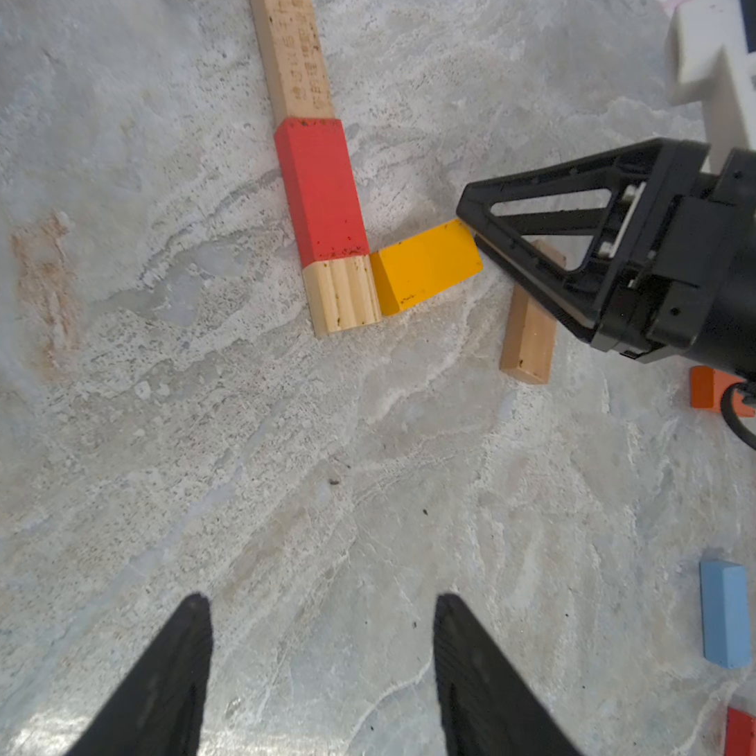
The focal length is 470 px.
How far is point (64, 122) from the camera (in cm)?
17.6
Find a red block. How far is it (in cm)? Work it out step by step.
Location: (323, 206)
Edge pixels: (305, 119), (335, 258)
Apparent size = sqrt((335 - 305)**2 + (258 - 119)**2) = 142 px
Actual size ~ 5.9 cm
Distance = focal length * actual size / apparent size = 470 * 5.9 / 142 = 19.5 cm
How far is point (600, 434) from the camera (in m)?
0.297
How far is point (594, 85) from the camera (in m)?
0.334
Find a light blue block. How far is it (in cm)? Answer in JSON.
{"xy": [725, 602], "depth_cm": 31.7}
